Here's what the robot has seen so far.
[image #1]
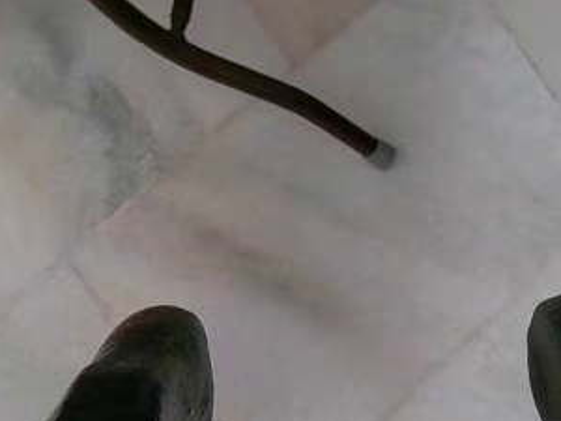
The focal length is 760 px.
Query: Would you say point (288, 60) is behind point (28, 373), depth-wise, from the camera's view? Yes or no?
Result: yes
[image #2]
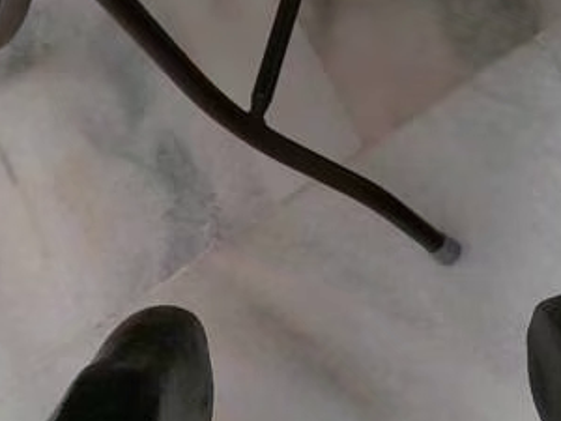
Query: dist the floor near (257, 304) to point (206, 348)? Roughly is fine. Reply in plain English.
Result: Straight line: 620mm.
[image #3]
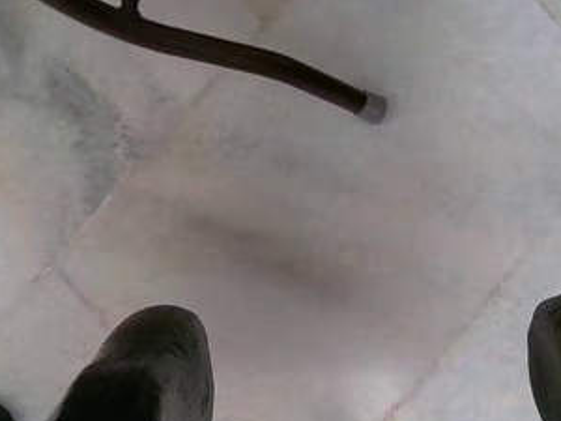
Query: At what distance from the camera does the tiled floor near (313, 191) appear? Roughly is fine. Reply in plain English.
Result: The tiled floor near (313, 191) sits about 685mm away.
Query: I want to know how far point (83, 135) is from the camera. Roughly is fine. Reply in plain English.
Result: Looks like 715mm.
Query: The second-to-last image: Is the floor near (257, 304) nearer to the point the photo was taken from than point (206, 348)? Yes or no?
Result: no
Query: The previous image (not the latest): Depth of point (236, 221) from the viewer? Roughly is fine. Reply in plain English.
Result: It's 748mm away.
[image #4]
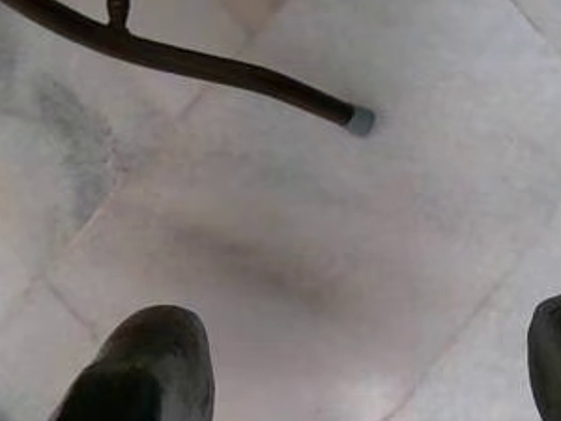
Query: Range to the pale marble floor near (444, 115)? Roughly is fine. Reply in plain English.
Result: Maybe 705mm.
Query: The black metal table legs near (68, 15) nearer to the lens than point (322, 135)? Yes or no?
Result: yes
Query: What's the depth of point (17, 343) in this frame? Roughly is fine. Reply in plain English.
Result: Looks like 669mm.
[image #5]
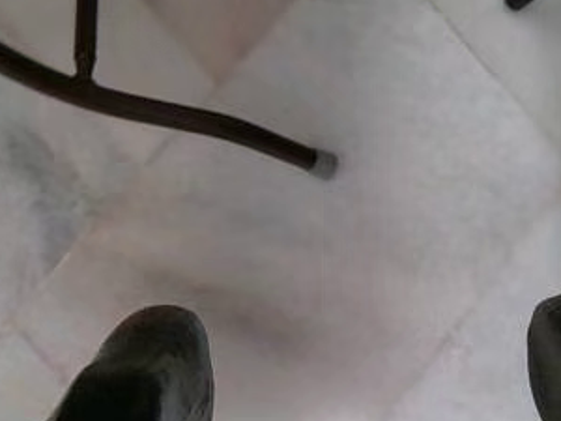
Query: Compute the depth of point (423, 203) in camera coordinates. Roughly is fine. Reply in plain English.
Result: Roughly 708mm from the viewpoint.
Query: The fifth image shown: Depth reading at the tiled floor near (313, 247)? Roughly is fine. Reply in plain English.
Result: The depth is 697mm.
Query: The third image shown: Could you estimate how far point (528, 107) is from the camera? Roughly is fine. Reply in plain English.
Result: Looks like 695mm.
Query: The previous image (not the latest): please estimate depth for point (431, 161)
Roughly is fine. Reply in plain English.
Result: 692mm from the camera.
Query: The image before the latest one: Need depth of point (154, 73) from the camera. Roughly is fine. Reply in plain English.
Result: I'd say 733mm.
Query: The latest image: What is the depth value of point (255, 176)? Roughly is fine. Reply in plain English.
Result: 721mm or so.
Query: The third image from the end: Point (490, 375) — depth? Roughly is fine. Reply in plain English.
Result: 631mm.
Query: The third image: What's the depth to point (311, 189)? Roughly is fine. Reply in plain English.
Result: Depth: 686mm.
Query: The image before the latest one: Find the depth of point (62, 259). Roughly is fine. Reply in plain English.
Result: 688mm or so.
